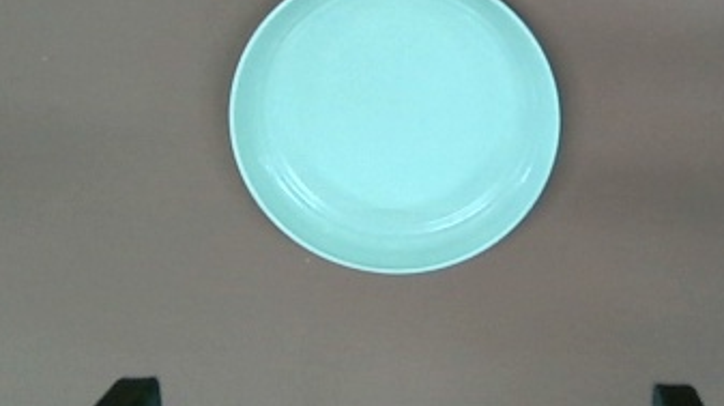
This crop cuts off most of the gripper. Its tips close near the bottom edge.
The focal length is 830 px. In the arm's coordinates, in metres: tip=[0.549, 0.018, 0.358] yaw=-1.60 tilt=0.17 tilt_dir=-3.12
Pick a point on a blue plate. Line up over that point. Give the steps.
Blue plate: at (394, 97)
Going straight down, the gripper lands at: (439, 34)
Offset right in the image ~ -0.029 m
Offset up in the image ~ -0.041 m
Image right, in the arm's axes = (cos(yaw), sin(yaw)) = (cos(-1.60), sin(-1.60)) = (-0.029, -1.000)
Image up, in the arm's axes = (-sin(yaw), cos(yaw)) = (1.000, -0.029)
Move = offset right * image right + offset up * image up = -0.029 * (-0.029, -1.000) + (-0.041) * (1.000, -0.029) = (-0.040, 0.030) m
Target = tip + move = (0.549, 0.018) + (-0.040, 0.030) = (0.509, 0.048) m
Distance to move = sqrt((-0.040)**2 + 0.030**2) = 0.050 m
Already lined up (within 0.02 m)? 0.050 >= 0.02, so no
